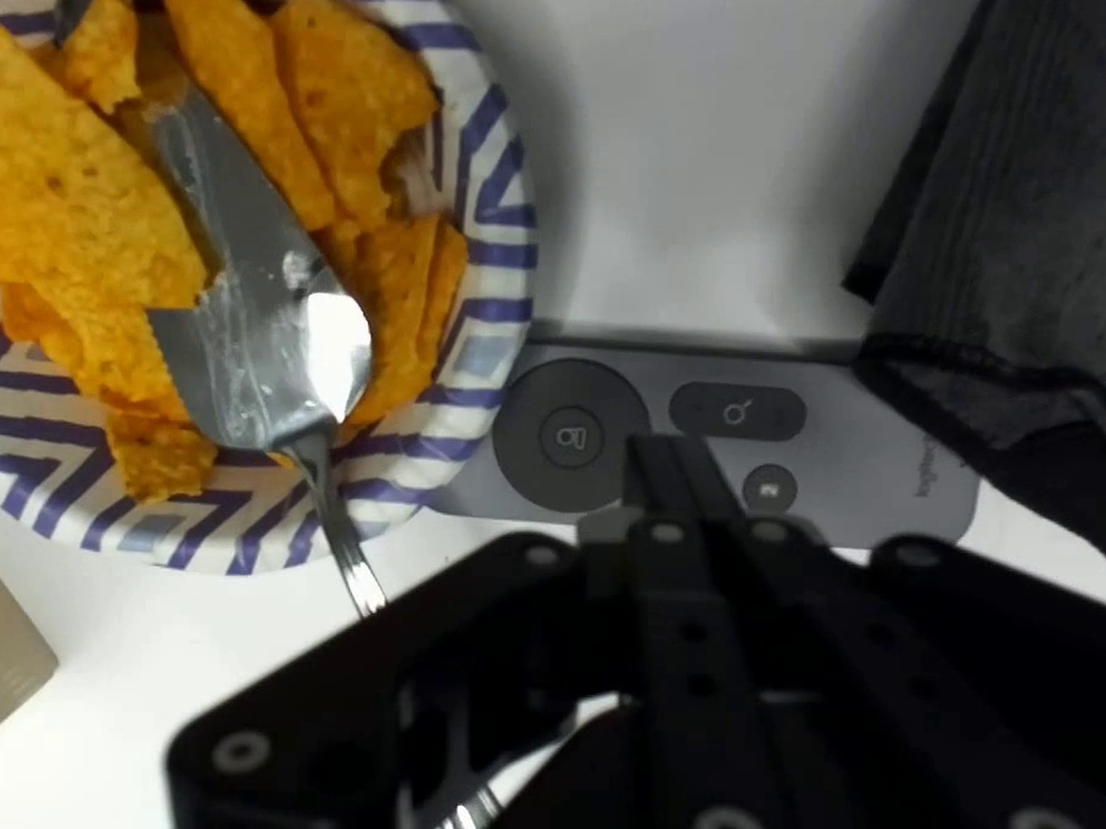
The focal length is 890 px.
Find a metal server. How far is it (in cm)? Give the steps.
Location: (261, 319)
Edges: (189, 413), (352, 298)
Size in the image = √((352 − 189)² + (413 − 298)²) = 199 px
Real size ≈ 4.7 cm
Distance = focal length × real size ÷ size in the image = 890 × 4.7 ÷ 199 = 21.0 cm
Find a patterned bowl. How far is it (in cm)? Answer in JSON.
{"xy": [498, 258], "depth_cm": 18.5}
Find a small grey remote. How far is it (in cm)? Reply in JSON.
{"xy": [858, 452], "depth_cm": 21.6}
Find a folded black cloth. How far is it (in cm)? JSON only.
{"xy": [1089, 197], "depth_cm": 17.5}
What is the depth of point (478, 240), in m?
0.19
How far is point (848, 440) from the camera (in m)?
0.22
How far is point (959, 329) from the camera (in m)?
0.16
